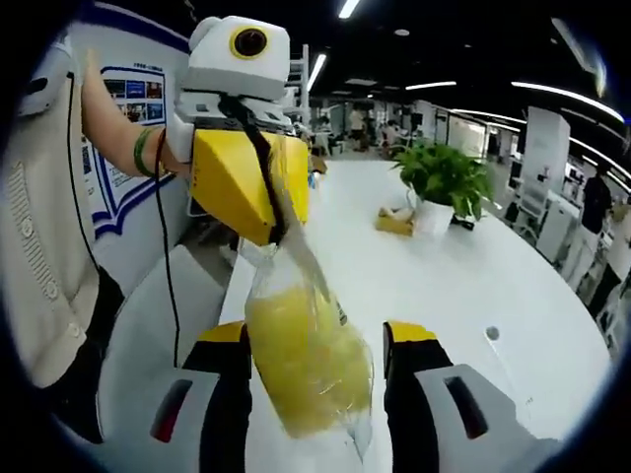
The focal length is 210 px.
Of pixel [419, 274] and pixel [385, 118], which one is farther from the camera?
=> Pixel [385, 118].
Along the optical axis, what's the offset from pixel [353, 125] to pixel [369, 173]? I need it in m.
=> Roughly -4.03 meters.
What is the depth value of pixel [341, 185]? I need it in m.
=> Roughly 1.14 meters.
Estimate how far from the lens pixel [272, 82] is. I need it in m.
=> Roughly 0.12 meters.
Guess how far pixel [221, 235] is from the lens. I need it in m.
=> Roughly 2.05 meters.
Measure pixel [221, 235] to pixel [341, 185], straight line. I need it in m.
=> Roughly 1.49 meters.
